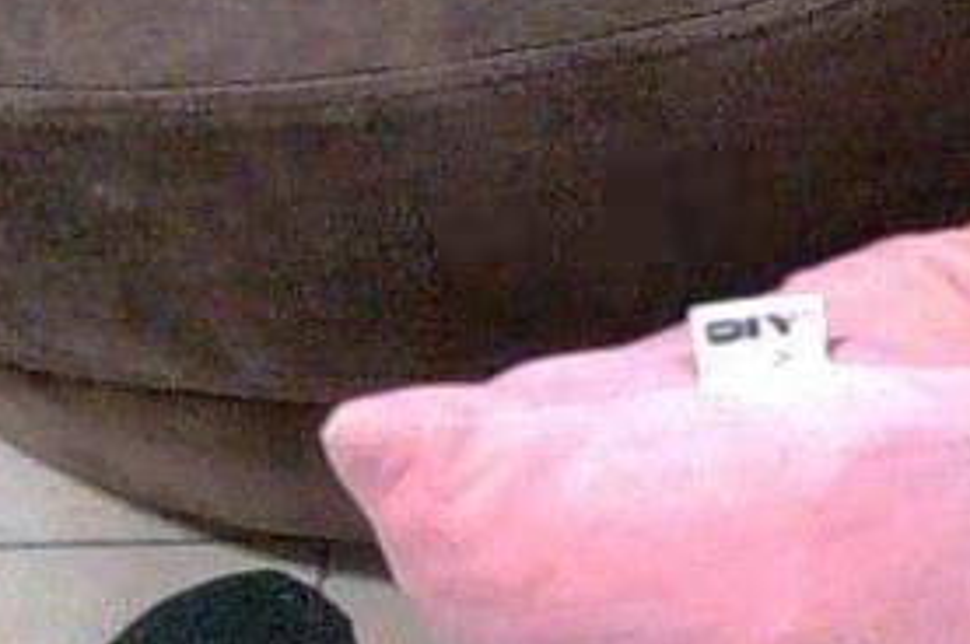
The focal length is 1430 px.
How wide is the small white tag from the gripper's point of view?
My estimate is 2.1cm.
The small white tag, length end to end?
Around 3.2cm long.
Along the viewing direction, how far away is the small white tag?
It's roughly 32.8cm from the lens.
